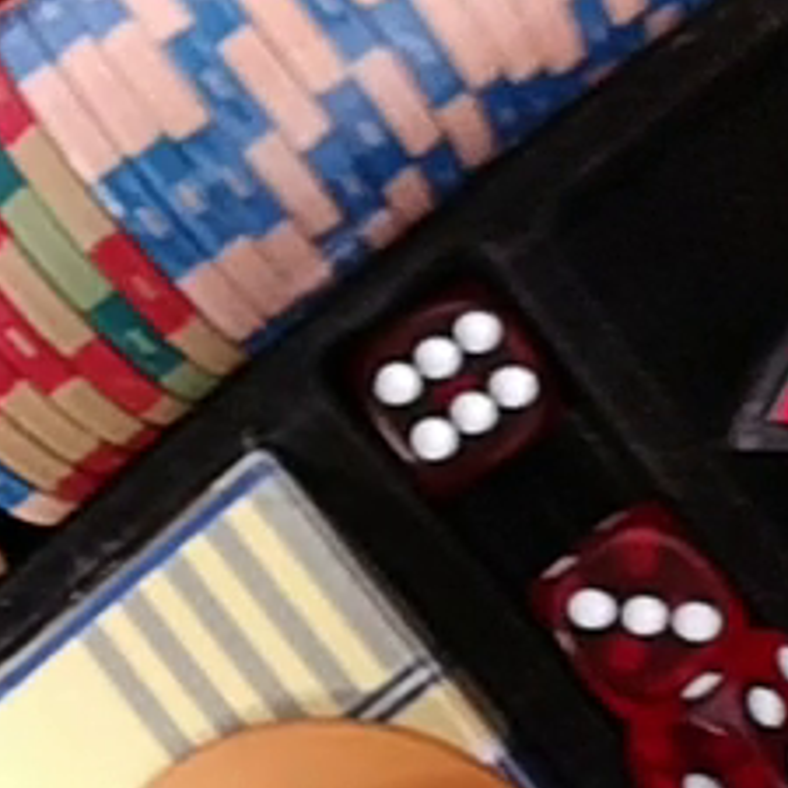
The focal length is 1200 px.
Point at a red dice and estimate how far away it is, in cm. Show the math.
Pixel: (457, 397)
Edges: (406, 314), (503, 460)
Apparent size = √((503 − 406)² + (460 − 314)²) = 175 px
Physical size ≈ 1.6 cm
Depth = focal length × physical size ÷ apparent size = 1200 × 1.6 ÷ 175 = 11.0 cm
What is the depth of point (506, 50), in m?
0.089
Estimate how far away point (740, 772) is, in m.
0.107
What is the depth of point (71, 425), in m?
0.094
